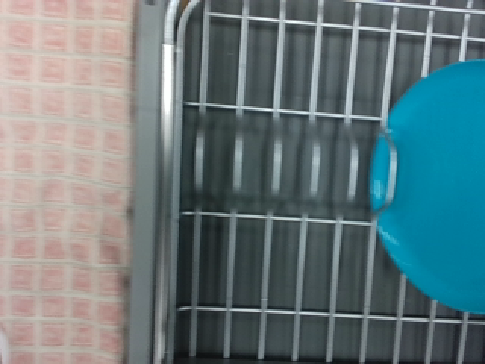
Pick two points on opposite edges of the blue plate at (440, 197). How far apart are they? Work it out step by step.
Real size ≈ 16.7 cm
Edge pixels: (427, 76), (427, 294)
Apparent size = 294 − 76 = 218 px
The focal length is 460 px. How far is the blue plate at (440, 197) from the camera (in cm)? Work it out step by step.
Depth = focal length × real size ÷ apparent size = 460 × 16.7 ÷ 218 = 35.2 cm
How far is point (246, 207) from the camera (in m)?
0.411
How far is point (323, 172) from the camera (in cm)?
41.4
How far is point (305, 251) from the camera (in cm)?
41.8
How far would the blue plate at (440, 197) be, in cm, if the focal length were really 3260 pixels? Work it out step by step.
Depth = focal length × real size ÷ apparent size = 3260 × 16.7 ÷ 218 = 249.7 cm
